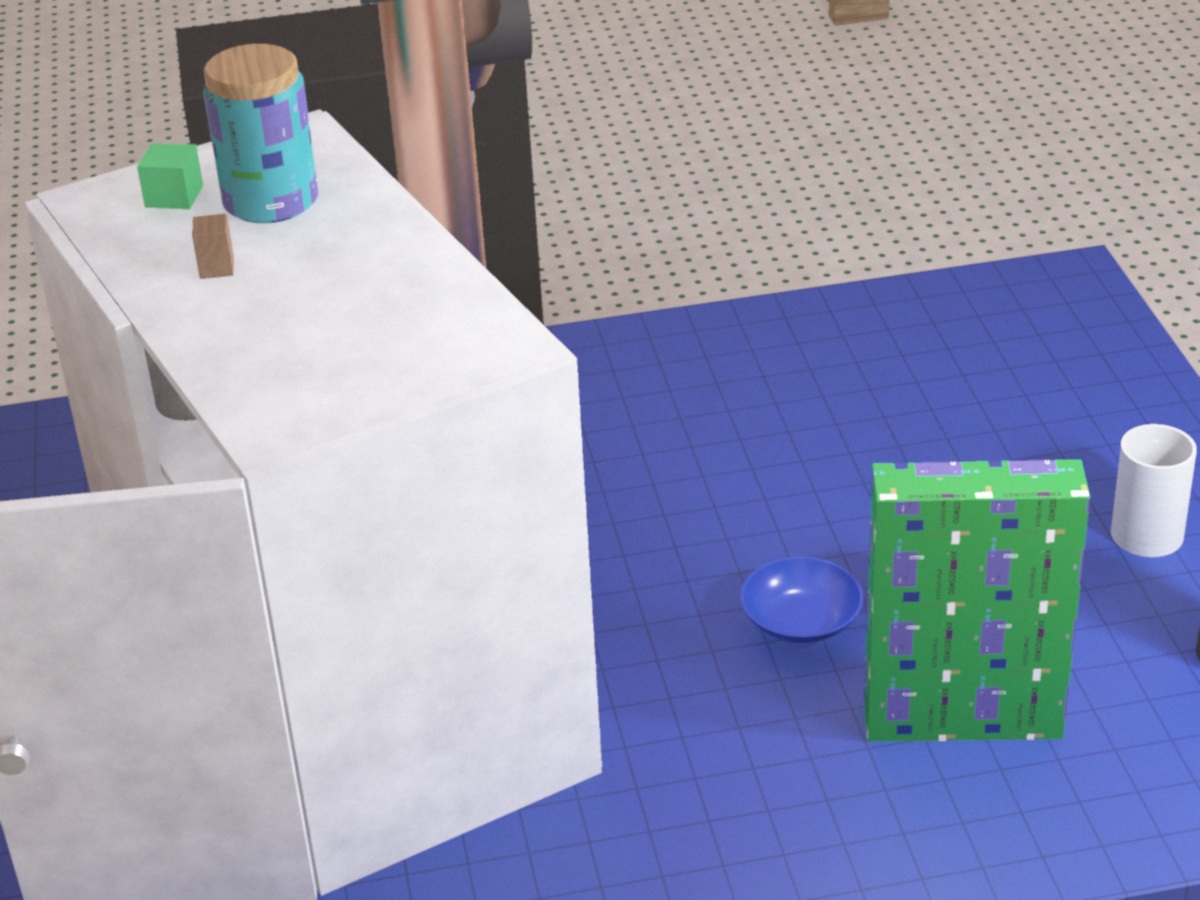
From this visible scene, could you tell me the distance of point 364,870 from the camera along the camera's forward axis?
1.971m

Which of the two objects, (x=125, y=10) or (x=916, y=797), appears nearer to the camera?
(x=916, y=797)

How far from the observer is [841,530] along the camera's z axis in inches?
91.65

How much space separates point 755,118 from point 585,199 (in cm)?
46.3

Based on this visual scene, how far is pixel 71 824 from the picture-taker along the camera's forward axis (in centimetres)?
186.5

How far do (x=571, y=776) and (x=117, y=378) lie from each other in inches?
21.36

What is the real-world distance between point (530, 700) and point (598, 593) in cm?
31.5

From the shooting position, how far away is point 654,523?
2351 millimetres

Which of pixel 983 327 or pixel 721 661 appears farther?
pixel 983 327

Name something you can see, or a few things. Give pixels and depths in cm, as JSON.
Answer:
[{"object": "mug", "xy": [1153, 490], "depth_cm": 222.2}, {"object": "jar", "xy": [260, 133], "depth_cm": 192.0}]

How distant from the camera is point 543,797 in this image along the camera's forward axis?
2.041 meters

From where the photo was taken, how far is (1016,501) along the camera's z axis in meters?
1.904

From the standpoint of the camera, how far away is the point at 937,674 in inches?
79.77

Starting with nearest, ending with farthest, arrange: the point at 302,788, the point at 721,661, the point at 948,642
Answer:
the point at 302,788, the point at 948,642, the point at 721,661

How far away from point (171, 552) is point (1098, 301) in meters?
1.335

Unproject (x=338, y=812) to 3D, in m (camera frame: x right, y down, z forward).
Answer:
(-0.223, 0.310, 1.917)

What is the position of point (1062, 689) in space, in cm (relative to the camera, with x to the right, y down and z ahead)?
(41.9, 21.7, 203.3)

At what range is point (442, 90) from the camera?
2.054 metres
